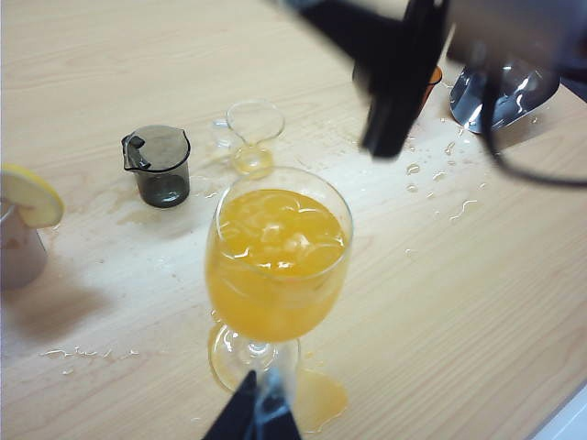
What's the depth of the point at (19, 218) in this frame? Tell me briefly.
I'd say 12.0 in.

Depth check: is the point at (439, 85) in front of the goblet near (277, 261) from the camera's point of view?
No

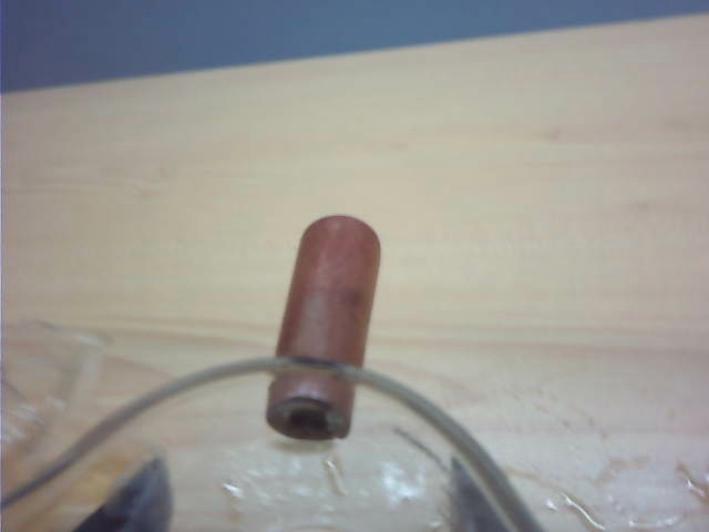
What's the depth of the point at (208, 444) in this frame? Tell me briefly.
I'd say 7.0 in.

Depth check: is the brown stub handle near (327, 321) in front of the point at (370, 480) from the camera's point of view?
Yes

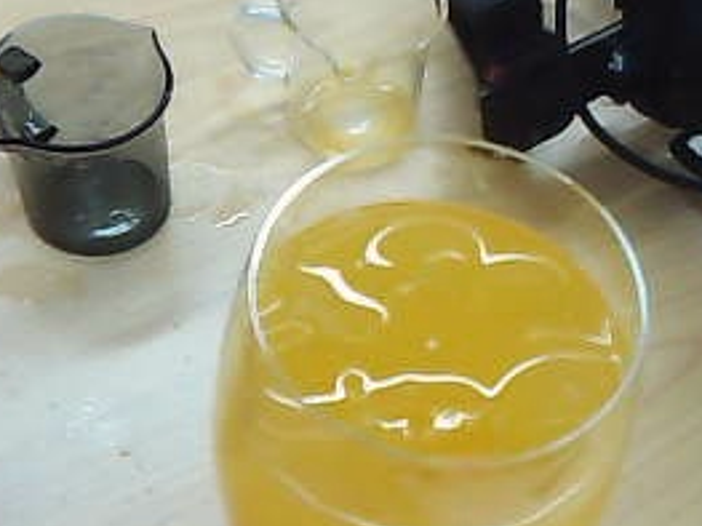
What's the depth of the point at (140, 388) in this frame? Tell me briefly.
I'd say 16.0 in.

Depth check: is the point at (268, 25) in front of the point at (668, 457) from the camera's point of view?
No

